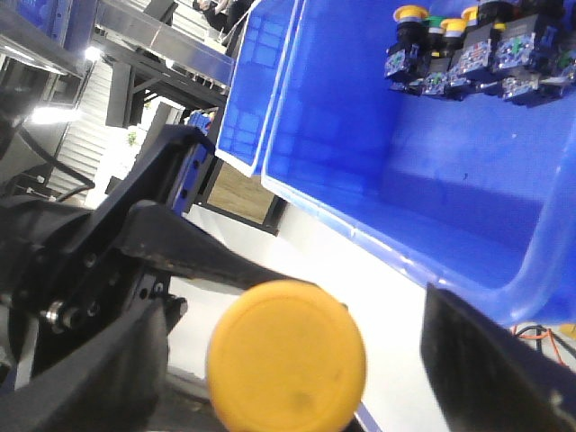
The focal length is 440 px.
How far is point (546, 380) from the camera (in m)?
0.07
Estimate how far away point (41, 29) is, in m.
0.78
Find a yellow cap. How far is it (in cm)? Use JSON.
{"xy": [286, 360], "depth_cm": 10.6}
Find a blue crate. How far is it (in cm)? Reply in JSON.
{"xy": [456, 191], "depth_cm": 45.0}
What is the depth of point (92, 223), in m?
0.18
